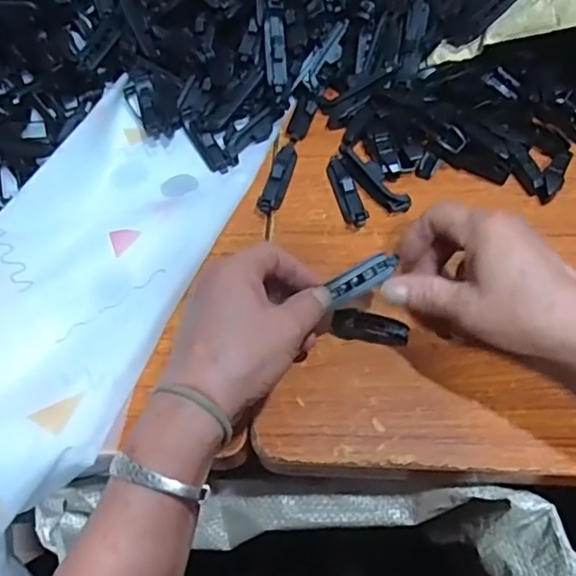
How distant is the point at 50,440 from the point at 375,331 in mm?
226

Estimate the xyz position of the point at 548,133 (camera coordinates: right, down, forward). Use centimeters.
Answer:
(21.8, -13.0, 48.8)

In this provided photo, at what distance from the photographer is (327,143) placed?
507 millimetres

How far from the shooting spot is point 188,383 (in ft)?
0.952

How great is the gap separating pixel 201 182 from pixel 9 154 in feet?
0.564

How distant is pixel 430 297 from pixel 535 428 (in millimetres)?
113

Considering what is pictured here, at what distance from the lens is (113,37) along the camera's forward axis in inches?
21.71

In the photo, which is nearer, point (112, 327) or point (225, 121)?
point (112, 327)

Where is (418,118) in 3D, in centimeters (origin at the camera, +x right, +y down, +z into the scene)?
(10.7, -14.0, 48.3)

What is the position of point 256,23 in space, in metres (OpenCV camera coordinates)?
(-0.027, -0.228, 0.504)

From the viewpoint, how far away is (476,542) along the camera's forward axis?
0.418 m

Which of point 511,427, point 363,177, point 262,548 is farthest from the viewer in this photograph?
point 262,548

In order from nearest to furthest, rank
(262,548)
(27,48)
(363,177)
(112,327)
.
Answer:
(112,327)
(363,177)
(27,48)
(262,548)

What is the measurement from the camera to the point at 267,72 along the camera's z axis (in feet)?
1.616

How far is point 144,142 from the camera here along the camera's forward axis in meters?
0.527

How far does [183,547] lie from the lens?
0.937 feet

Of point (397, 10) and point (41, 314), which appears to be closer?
point (41, 314)

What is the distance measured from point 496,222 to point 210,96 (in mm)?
283

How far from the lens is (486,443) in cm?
37.1

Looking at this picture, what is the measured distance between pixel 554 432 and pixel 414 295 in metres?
0.127

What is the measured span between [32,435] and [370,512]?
23.9cm

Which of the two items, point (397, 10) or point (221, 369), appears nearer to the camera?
point (221, 369)

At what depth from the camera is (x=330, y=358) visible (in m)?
0.406
